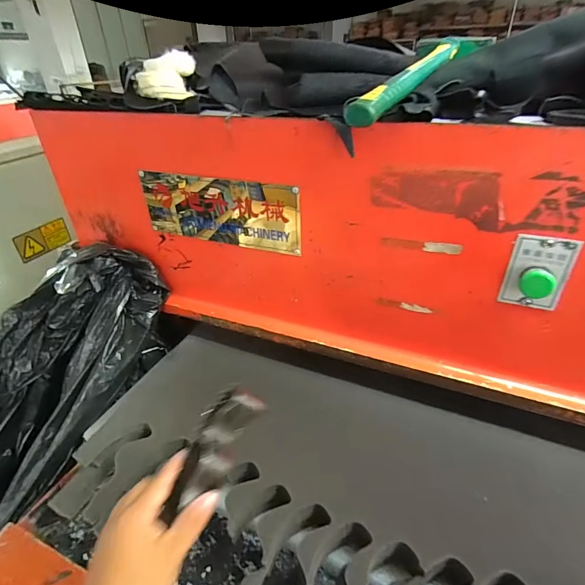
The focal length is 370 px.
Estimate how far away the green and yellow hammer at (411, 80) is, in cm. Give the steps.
Edge pixels: (350, 127), (485, 36)
Physical size across the view ≈ 18.9 cm
Apparent size = √((485 − 350)² + (127 − 36)²) = 163 px
Distance = focal length × physical size ÷ apparent size = 370 × 18.9 ÷ 163 = 42.9 cm
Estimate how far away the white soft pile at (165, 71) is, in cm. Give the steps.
Edge pixels: (135, 74), (193, 74)
Physical size across the view ≈ 8.6 cm
Apparent size = 193 − 135 = 58 px
Distance = focal length × physical size ÷ apparent size = 370 × 8.6 ÷ 58 = 54.9 cm
